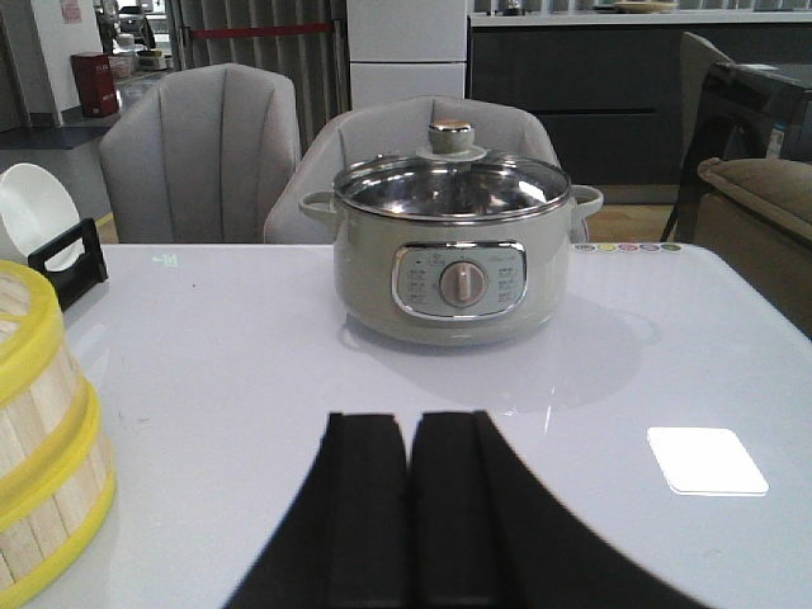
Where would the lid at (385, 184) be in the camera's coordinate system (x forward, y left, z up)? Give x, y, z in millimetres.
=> (666, 18, 112)
